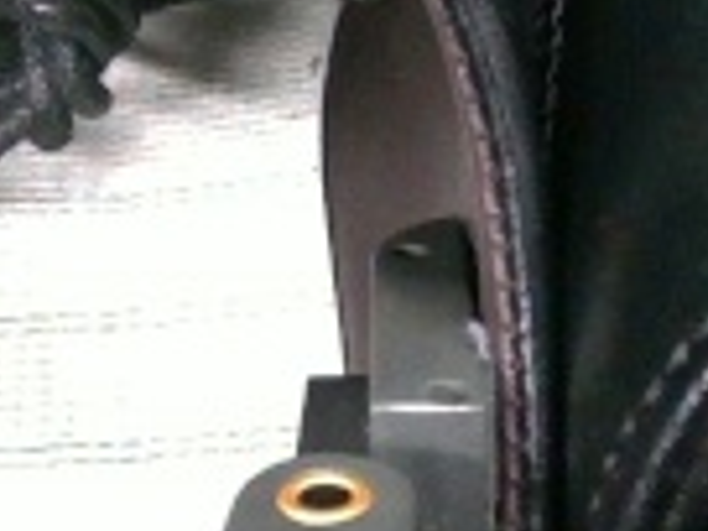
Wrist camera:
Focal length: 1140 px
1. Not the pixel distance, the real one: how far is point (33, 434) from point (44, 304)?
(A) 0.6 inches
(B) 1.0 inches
B
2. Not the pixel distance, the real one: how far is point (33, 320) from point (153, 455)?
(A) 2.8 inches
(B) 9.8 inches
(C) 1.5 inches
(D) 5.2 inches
C
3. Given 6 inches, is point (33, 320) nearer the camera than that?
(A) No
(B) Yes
A
